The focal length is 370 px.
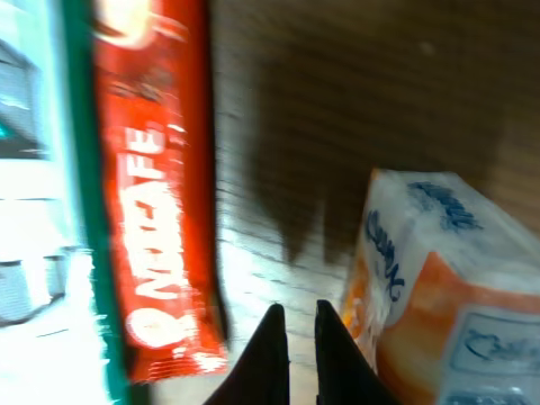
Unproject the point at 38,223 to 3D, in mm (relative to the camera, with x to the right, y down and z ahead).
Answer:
(-54, 5, 88)

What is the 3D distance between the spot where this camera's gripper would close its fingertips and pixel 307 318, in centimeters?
2.2

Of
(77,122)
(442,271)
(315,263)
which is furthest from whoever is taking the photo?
(315,263)

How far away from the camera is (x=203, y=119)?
0.089 m

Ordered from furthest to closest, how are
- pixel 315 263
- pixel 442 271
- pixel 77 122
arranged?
pixel 315 263 > pixel 77 122 > pixel 442 271

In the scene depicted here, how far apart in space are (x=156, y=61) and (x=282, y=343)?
0.219ft

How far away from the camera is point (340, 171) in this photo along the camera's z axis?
0.096 metres

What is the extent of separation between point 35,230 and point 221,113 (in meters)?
0.052

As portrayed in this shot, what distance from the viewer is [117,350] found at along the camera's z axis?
10.9cm

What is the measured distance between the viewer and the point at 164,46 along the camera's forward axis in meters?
0.079

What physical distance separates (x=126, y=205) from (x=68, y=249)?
1.7cm

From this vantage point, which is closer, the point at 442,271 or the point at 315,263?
the point at 442,271

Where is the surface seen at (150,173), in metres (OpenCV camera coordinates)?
(-0.029, -0.007, 0.090)

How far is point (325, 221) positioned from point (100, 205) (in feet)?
0.191

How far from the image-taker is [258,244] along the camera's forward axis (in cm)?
10.6

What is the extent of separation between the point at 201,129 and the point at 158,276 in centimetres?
4.1

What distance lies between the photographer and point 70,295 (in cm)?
9.7

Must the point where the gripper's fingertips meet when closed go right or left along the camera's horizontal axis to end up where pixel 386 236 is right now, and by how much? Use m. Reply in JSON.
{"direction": "right", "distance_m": 0.021}

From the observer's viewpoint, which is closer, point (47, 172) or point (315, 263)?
point (47, 172)

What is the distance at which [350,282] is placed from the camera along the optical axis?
109mm

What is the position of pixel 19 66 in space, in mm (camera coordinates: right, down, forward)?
(-50, -27, 76)

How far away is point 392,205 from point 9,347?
110 mm

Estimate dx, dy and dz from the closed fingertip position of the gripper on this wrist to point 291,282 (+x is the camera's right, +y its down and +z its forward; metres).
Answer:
(0.001, -0.010, 0.016)

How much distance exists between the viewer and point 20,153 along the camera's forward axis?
82 mm

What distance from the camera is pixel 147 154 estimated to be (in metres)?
0.088

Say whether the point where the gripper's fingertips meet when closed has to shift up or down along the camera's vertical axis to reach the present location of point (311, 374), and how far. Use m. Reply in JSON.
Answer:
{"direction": "down", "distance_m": 0.025}
